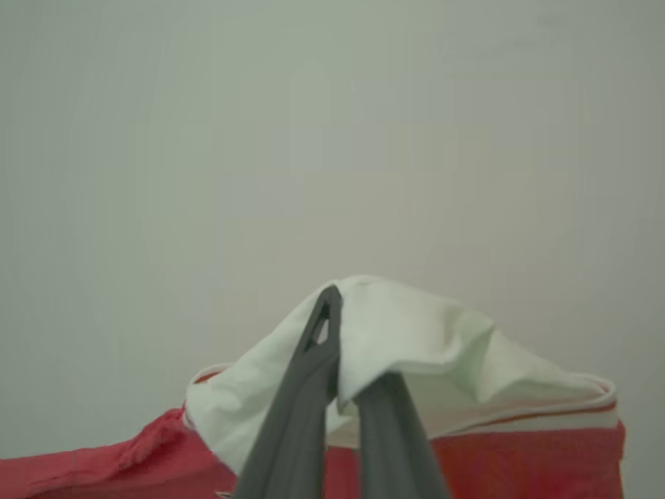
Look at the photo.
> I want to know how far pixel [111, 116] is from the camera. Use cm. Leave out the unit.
40.4
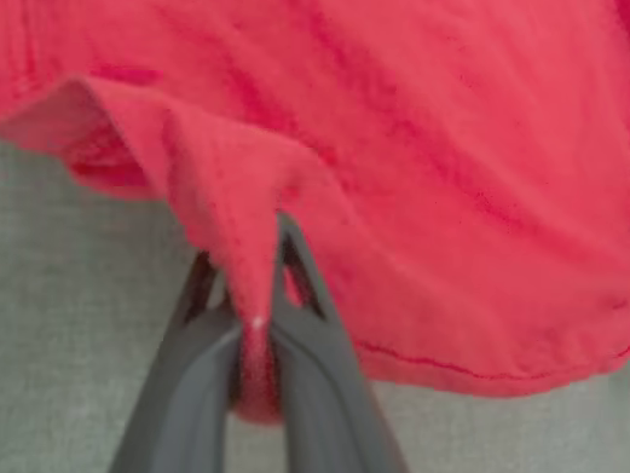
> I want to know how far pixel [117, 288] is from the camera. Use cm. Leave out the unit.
13.7
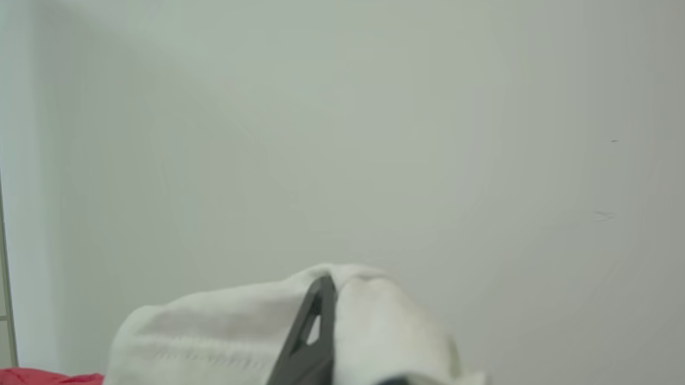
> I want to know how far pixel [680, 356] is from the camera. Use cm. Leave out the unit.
51.6
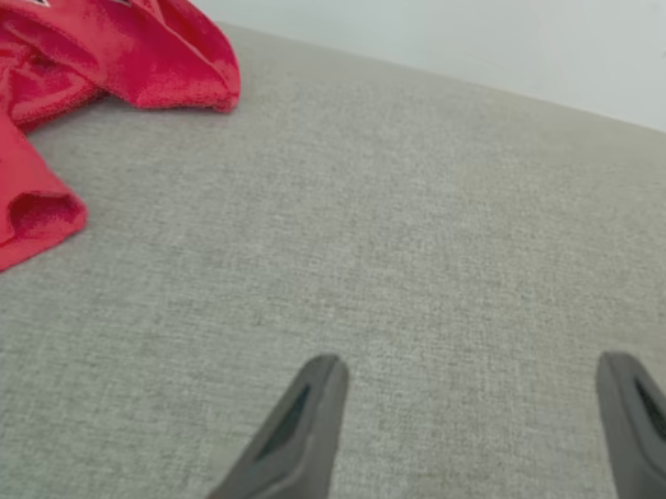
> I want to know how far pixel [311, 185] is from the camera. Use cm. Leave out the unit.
24.1
